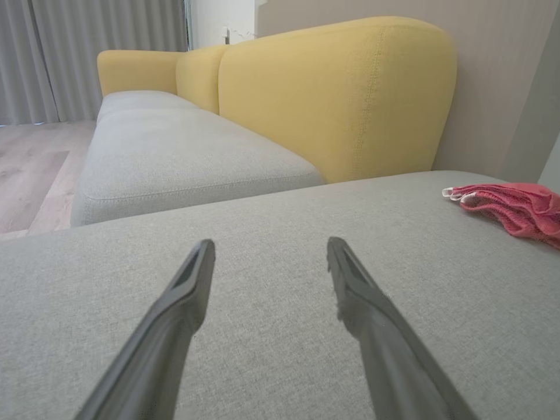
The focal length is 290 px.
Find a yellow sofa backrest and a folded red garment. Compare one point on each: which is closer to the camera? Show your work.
Yellow sofa backrest: at (333, 93), depth ≈ 70.2 cm
Folded red garment: at (537, 213), depth ≈ 31.8 cm
Depths: 31.8 < 70.2
Closer: folded red garment
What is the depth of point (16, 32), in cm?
259.2
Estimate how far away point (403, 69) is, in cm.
61.9
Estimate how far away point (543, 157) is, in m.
0.766
